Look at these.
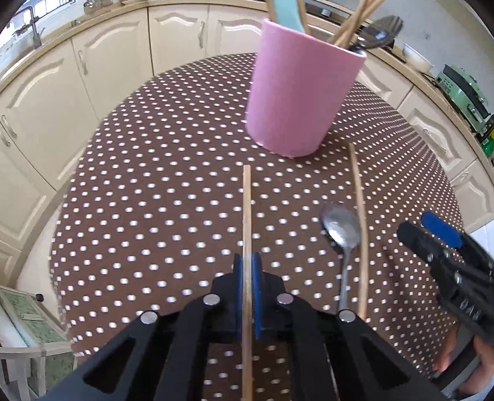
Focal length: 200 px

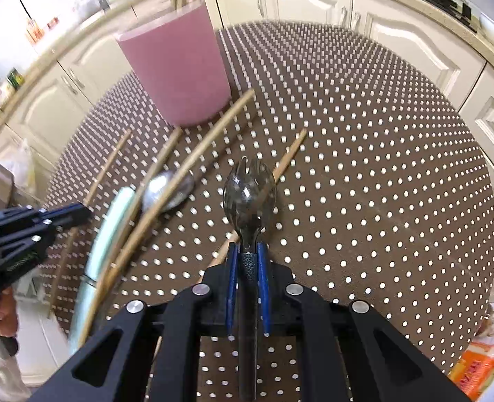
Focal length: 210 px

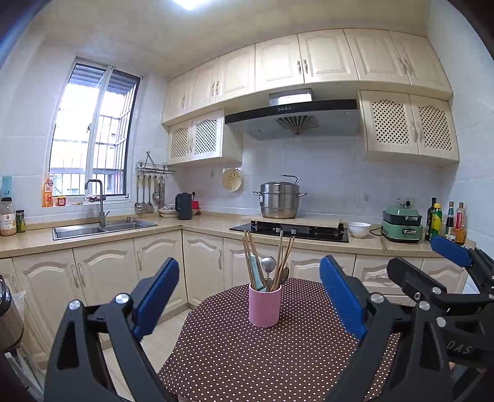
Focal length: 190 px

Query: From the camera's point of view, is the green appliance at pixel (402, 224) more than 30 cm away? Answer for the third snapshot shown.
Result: yep
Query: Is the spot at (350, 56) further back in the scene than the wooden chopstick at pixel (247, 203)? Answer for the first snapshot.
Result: nope
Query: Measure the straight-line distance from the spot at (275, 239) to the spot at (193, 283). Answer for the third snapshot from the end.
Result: Close to 6 cm.
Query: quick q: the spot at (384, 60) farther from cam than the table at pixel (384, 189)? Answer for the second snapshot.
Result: yep
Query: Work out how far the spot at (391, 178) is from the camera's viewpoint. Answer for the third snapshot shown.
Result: 113 cm.
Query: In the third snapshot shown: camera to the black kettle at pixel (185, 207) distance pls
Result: Roughly 159 cm from the viewpoint.
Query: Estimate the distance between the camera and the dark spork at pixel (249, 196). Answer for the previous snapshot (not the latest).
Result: 12 cm from the camera.
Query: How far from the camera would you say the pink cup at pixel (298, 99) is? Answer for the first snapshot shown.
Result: Approximately 11 cm.
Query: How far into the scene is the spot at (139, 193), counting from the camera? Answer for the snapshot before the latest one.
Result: 16 cm from the camera.
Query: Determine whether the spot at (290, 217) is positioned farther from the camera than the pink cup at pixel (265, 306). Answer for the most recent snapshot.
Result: yep
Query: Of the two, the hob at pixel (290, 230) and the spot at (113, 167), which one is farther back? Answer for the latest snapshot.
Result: It would be the spot at (113, 167).
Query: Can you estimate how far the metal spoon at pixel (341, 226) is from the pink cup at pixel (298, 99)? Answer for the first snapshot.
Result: My estimate is 10 cm.
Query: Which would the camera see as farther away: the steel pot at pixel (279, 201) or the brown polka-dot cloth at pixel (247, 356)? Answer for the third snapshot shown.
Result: It's the steel pot.
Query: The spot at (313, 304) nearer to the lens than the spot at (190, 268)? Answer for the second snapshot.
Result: yep
